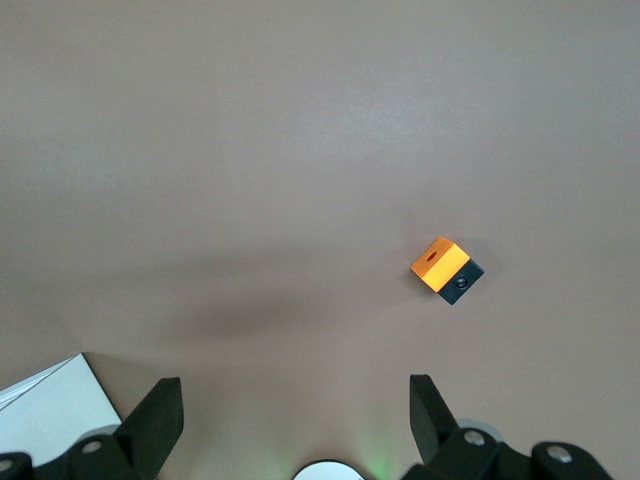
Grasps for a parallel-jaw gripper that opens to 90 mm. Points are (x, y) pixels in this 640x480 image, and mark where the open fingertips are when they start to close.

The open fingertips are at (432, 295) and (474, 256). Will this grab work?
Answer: Yes

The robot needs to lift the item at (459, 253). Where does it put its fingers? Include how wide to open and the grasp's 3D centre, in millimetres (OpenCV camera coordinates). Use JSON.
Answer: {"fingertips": [[424, 287], [464, 248]], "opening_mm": 85, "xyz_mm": [188, 41, 599]}

